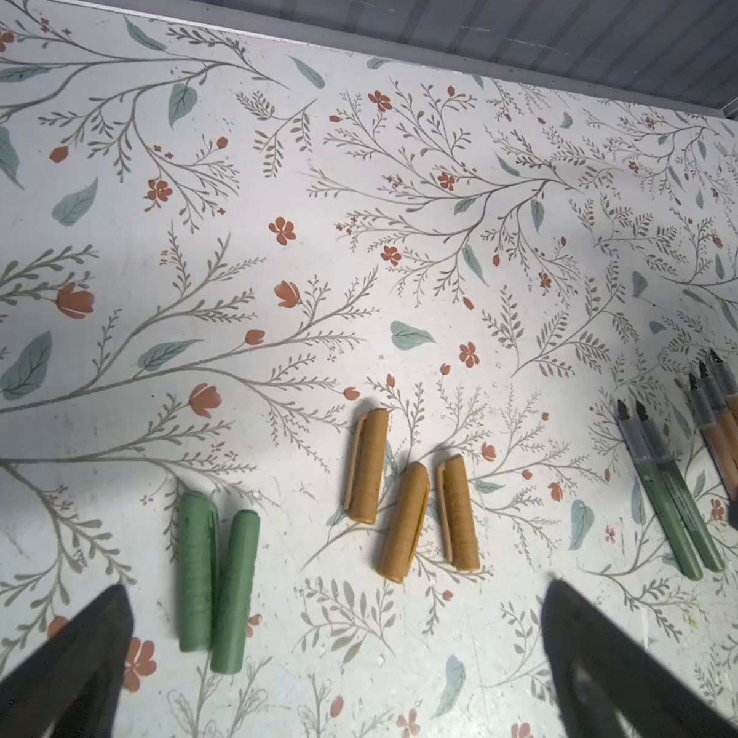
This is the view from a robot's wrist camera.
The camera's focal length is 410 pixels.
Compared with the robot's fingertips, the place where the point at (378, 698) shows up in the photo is lower.
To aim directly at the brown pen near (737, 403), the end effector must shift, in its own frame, down.
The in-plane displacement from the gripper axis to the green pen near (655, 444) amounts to 24 centimeters to the right and 9 centimeters down.
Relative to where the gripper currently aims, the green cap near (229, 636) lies 4 centimeters to the left and 8 centimeters down.
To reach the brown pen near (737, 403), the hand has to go right.
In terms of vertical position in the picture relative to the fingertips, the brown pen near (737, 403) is further up.
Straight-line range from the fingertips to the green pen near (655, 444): 31 centimeters.
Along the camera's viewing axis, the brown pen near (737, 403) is 36 centimeters out.
